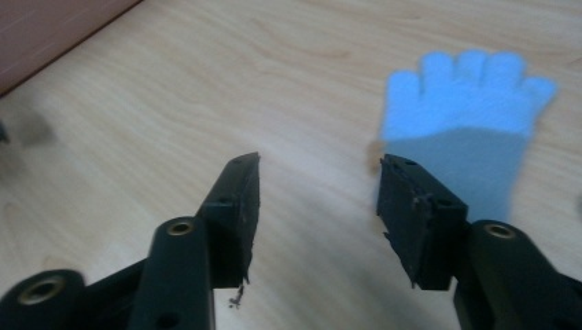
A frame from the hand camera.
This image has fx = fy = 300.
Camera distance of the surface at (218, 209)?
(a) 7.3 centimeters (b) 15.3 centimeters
a
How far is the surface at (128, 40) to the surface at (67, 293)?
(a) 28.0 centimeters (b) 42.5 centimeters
a
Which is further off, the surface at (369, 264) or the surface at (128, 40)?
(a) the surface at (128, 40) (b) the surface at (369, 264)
a
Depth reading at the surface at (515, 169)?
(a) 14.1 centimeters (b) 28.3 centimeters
a
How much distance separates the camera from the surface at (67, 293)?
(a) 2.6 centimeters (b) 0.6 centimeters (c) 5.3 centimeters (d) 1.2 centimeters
c
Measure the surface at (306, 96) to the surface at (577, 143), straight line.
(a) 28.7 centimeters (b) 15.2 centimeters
b
